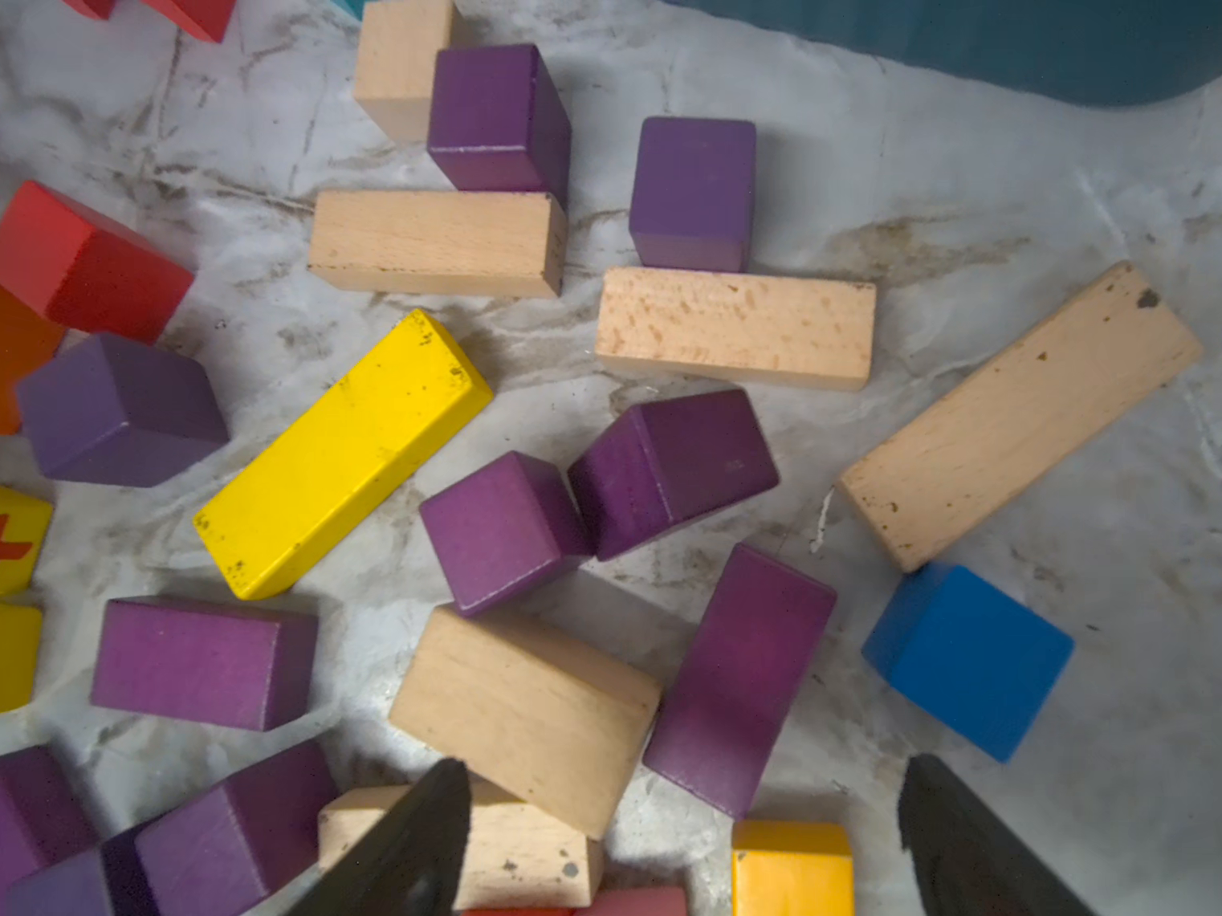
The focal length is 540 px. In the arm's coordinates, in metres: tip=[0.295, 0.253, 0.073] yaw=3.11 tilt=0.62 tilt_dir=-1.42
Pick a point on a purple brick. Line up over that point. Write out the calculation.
Purple brick: at (728, 700)
Going straight down, the gripper lands at: (713, 721)
Offset right in the picture ≈ 0.004 m
Offset up in the picture ≈ 0.005 m
Picture right, in the arm's axes = (cos(yaw), sin(yaw)) = (cos(3.11), sin(3.11)) = (-1.000, 0.032)
Picture up, in the arm's axes = (-sin(yaw), cos(yaw)) = (-0.032, -1.000)
Move = offset right × picture right + offset up × picture up = 0.004 × (-1.000, 0.032) + 0.005 × (-0.032, -1.000) = (-0.004, -0.005) m
New position = tip + move = (0.295, 0.253) + (-0.004, -0.005) = (0.291, 0.248) m
Length of the move = √((-0.004)² + (-0.005)²) = 0.006 m
Lined up before moving (within 0.02 m)? 0.006 < 0.02, so yes
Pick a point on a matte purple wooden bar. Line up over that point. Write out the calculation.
Matte purple wooden bar: at (230, 848)
Going straight down, the gripper lands at: (713, 721)
Offset right in the picture ≈ -0.119 m
Offset up in the picture ≈ -0.029 m
Picture right, in the arm's axes = (cos(yaw), sin(yaw)) = (cos(3.11), sin(3.11)) = (-1.000, 0.032)
Picture up, in the arm's axes = (-sin(yaw), cos(yaw)) = (-0.032, -1.000)
Move = offset right × picture right + offset up × picture up = -0.119 × (-1.000, 0.032) + (-0.029) × (-0.032, -1.000) = (0.120, 0.025) m
New position = tip + move = (0.295, 0.253) + (0.120, 0.025) = (0.415, 0.278) m
Length of the move = √(0.120² + 0.025²) = 0.123 m
Lined up before moving (within 0.02 m)? 0.123 ≥ 0.02, so no
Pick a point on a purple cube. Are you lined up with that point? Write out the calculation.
Purple cube: at (696, 165)
Going straight down, the gripper lands at: (713, 721)
Offset right in the picture ≈ -0.002 m
Offset up in the picture ≈ 0.128 m
Picture right, in the arm's axes = (cos(yaw), sin(yaw)) = (cos(3.11), sin(3.11)) = (-1.000, 0.032)
Picture up, in the arm's axes = (-sin(yaw), cos(yaw)) = (-0.032, -1.000)
Move = offset right × picture right + offset up × picture up = -0.002 × (-1.000, 0.032) + 0.128 × (-0.032, -1.000) = (-0.002, -0.128) m
New position = tip + move = (0.295, 0.253) + (-0.002, -0.128) = (0.293, 0.125) m
Length of the move = √((-0.002)² + (-0.128)²) = 0.128 m
Lined up (within 0.02 m)? 0.128 ≥ 0.02, so no
